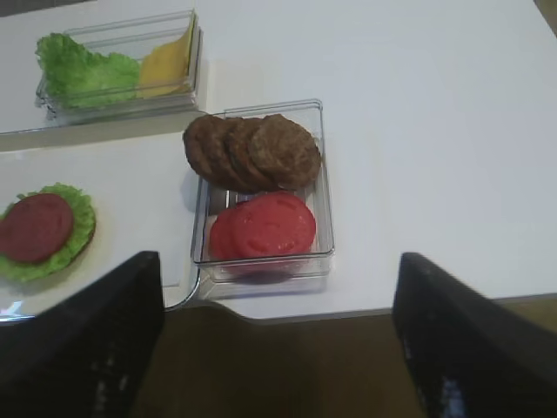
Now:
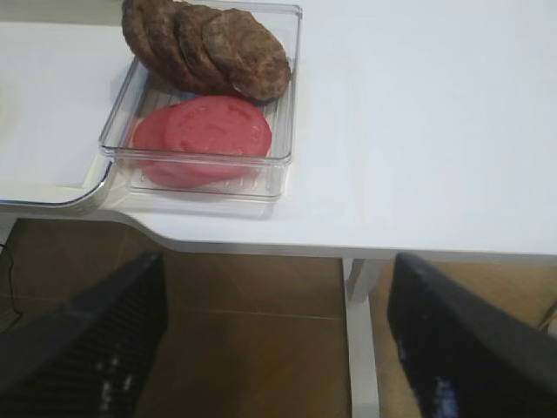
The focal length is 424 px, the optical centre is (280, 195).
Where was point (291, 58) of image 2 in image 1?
[319, 138]
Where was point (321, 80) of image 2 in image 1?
[347, 155]
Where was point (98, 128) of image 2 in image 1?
[180, 231]
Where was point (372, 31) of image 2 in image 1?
[383, 97]
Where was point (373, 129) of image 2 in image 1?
[397, 195]
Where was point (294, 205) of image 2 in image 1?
[342, 276]
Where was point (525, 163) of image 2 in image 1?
[530, 207]
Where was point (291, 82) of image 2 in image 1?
[322, 162]
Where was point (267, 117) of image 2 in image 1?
[308, 201]
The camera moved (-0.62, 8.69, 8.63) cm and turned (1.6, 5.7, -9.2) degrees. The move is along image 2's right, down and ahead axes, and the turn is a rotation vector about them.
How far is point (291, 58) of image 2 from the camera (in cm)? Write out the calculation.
In image 1: (319, 138)
Lens distortion: small
With the camera's turn undone = (319, 138) rotated by (-1.6, -5.7, 9.2) degrees = (284, 154)
Shift in y = 154 - 58 = 96 px
Pixels from centre = 154 - 195 = -41 px
Depth = (focal length * move down - pixels from centre * move ahead) / shift = (424 * 8.69 - (-41) * 8.63) / 96 = (3684.56 - (-353.83)) / 96 = 4038.39 / 96 = 42.1 cm
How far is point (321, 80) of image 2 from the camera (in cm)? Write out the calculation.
In image 1: (347, 155)
Lens distortion: small
With the camera's turn undone = (347, 155) rotated by (-1.6, -5.7, 9.2) degrees = (309, 175)
Shift in y = 175 - 80 = 95 px
Pixels from centre = 175 - 195 = -20 px
Depth = (focal length * move down - pixels from centre * move ahead) / shift = (424 * 8.69 - (-20) * 8.63) / 95 = (3684.56 - (-172.6)) / 95 = 3857.16 / 95 = 40.6 cm
